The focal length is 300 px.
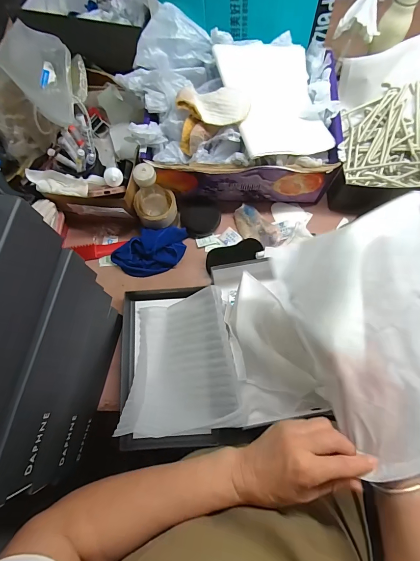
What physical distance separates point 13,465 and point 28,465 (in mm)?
37

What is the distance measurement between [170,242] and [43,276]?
0.329m

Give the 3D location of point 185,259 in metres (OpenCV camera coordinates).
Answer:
(-0.056, -0.048, 0.679)

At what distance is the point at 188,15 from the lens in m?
0.601

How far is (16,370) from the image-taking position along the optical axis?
0.336 meters

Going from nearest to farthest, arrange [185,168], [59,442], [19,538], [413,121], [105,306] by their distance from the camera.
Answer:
[19,538], [59,442], [105,306], [185,168], [413,121]

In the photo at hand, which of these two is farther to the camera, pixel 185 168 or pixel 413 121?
pixel 413 121

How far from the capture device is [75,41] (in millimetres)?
662

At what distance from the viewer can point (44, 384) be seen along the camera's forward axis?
381mm

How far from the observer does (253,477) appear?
305mm

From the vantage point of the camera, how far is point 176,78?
0.592m

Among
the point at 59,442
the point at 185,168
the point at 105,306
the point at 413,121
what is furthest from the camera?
the point at 413,121

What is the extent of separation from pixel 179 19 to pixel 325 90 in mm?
326

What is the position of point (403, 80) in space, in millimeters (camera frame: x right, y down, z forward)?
(466, -481, 712)

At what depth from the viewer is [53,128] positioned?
2.088ft

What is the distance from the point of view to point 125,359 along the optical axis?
2.012ft

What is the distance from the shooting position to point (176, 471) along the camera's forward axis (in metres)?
0.322

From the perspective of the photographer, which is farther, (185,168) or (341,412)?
(185,168)

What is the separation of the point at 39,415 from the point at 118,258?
0.364m

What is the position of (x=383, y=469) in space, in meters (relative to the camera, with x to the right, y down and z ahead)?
(0.172, 0.187, 0.292)

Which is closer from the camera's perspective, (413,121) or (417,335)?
(417,335)

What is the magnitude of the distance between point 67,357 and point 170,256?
30.2cm

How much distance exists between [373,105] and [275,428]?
78.0 cm
